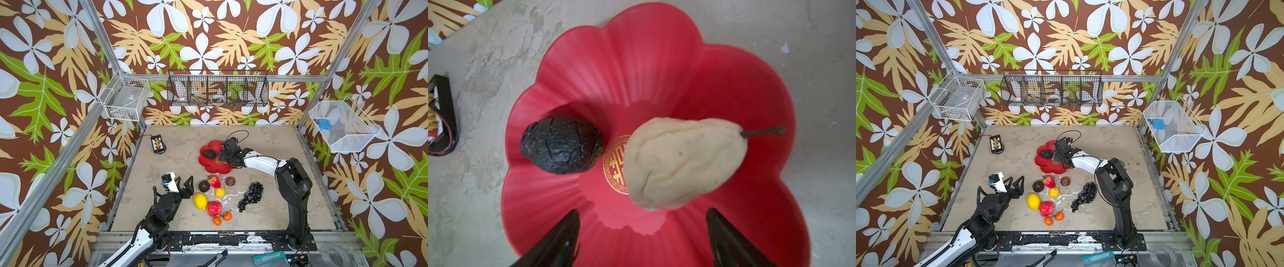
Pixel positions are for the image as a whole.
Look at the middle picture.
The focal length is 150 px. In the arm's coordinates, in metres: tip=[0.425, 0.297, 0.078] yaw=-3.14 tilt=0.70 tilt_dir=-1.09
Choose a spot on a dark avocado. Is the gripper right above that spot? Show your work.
Dark avocado: at (562, 143)
Spot straight below the gripper: (646, 211)
Error right in the picture ≈ -0.079 m
Error up in the picture ≈ 0.046 m
Picture right, in the arm's axes = (cos(yaw), sin(yaw)) = (cos(-3.14), sin(-3.14)) = (-1.000, -0.002)
Picture up, in the arm's axes = (-sin(yaw), cos(yaw)) = (0.002, -1.000)
Move = error right × picture right + error up × picture up = -0.079 × (-1.000, -0.002) + 0.046 × (0.002, -1.000) = (0.079, -0.046) m
Target = tip + move = (0.425, 0.297) + (0.079, -0.046) = (0.504, 0.251) m
Length of the move = √(0.079² + (-0.046)²) = 0.091 m
Lined up (within 0.02 m)? 0.091 ≥ 0.02, so no
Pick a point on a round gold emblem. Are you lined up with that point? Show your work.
Round gold emblem: at (614, 164)
Spot straight below the gripper: (646, 211)
Error right in the picture ≈ -0.054 m
Error up in the picture ≈ 0.028 m
Picture right, in the arm's axes = (cos(yaw), sin(yaw)) = (cos(-3.14), sin(-3.14)) = (-1.000, -0.002)
Picture up, in the arm's axes = (-sin(yaw), cos(yaw)) = (0.002, -1.000)
Move = error right × picture right + error up × picture up = -0.054 × (-1.000, -0.002) + 0.028 × (0.002, -1.000) = (0.054, -0.028) m
Target = tip + move = (0.425, 0.297) + (0.054, -0.028) = (0.479, 0.269) m
Length of the move = √(0.054² + (-0.028)²) = 0.061 m
Lined up (within 0.02 m)? 0.061 ≥ 0.02, so no
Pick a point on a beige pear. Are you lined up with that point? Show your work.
Beige pear: at (682, 162)
Spot straight below the gripper: (646, 211)
Error right in the picture ≈ 0.027 m
Error up in the picture ≈ 0.033 m
Picture right, in the arm's axes = (cos(yaw), sin(yaw)) = (cos(-3.14), sin(-3.14)) = (-1.000, -0.002)
Picture up, in the arm's axes = (-sin(yaw), cos(yaw)) = (0.002, -1.000)
Move = error right × picture right + error up × picture up = 0.027 × (-1.000, -0.002) + 0.033 × (0.002, -1.000) = (-0.027, -0.033) m
Target = tip + move = (0.425, 0.297) + (-0.027, -0.033) = (0.398, 0.264) m
Length of the move = √((-0.027)² + (-0.033)²) = 0.043 m
Lined up (within 0.02 m)? 0.043 ≥ 0.02, so no
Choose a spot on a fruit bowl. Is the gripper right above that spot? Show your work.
Fruit bowl: at (636, 34)
Spot straight below the gripper: (646, 211)
Error right in the picture ≈ -0.009 m
Error up in the picture ≈ 0.134 m
Picture right, in the arm's axes = (cos(yaw), sin(yaw)) = (cos(-3.14), sin(-3.14)) = (-1.000, -0.002)
Picture up, in the arm's axes = (-sin(yaw), cos(yaw)) = (0.002, -1.000)
Move = error right × picture right + error up × picture up = -0.009 × (-1.000, -0.002) + 0.134 × (0.002, -1.000) = (0.009, -0.134) m
Target = tip + move = (0.425, 0.297) + (0.009, -0.134) = (0.434, 0.163) m
Length of the move = √(0.009² + (-0.134)²) = 0.134 m
Lined up (within 0.02 m)? 0.134 ≥ 0.02, so no
